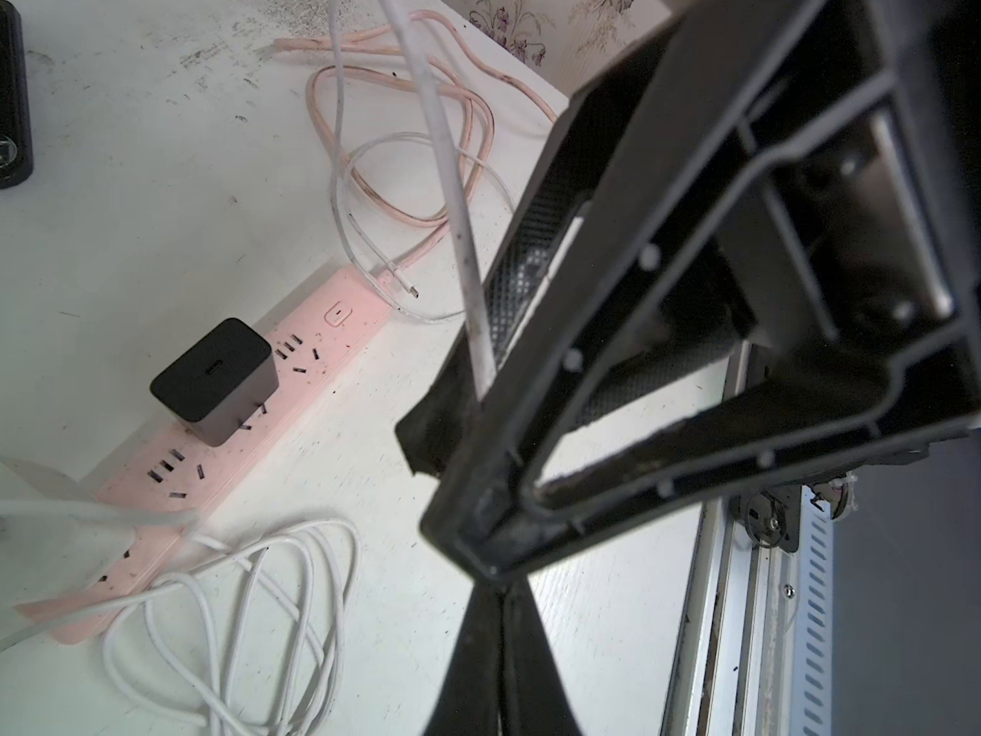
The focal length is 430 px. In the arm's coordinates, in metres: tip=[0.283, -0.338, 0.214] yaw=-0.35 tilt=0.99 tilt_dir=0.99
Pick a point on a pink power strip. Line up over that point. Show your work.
Pink power strip: at (182, 473)
Spot straight below the gripper: (395, 585)
Error right in the picture ≈ -0.118 m
Error up in the picture ≈ 0.050 m
Picture right, in the arm's axes = (cos(yaw), sin(yaw)) = (cos(-0.35), sin(-0.35)) = (0.939, -0.343)
Picture up, in the arm's axes = (-sin(yaw), cos(yaw)) = (0.343, 0.939)
Move = error right × picture right + error up × picture up = -0.118 × (0.939, -0.343) + 0.050 × (0.343, 0.939) = (-0.094, 0.087) m
Goal = tip + move = (0.283, -0.338) + (-0.094, 0.087) = (0.189, -0.251) m
Distance to move = √((-0.094)² + 0.087²) = 0.128 m
Lined up to begin with (within 0.02 m)? 0.128 ≥ 0.02, so no
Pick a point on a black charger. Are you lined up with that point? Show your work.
Black charger: at (221, 379)
Spot straight below the gripper: (395, 585)
Error right in the picture ≈ -0.099 m
Error up in the picture ≈ 0.082 m
Picture right, in the arm's axes = (cos(yaw), sin(yaw)) = (cos(-0.35), sin(-0.35)) = (0.939, -0.343)
Picture up, in the arm's axes = (-sin(yaw), cos(yaw)) = (0.343, 0.939)
Move = error right × picture right + error up × picture up = -0.099 × (0.939, -0.343) + 0.082 × (0.343, 0.939) = (-0.065, 0.111) m
Goal = tip + move = (0.283, -0.338) + (-0.065, 0.111) = (0.218, -0.227) m
Distance to move = √((-0.065)² + 0.111²) = 0.129 m
Lined up (within 0.02 m)? 0.129 ≥ 0.02, so no
